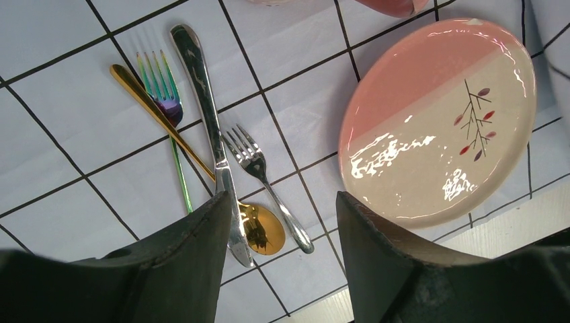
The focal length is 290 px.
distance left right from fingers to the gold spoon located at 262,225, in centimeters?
2.2 cm to the left
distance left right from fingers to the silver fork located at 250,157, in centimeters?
3.0 cm to the left
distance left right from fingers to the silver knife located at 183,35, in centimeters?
7.4 cm to the left
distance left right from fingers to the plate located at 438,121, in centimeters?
14.9 cm to the right
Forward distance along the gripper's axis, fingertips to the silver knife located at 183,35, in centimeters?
12.6 cm
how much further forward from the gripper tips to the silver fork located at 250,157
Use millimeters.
87 mm
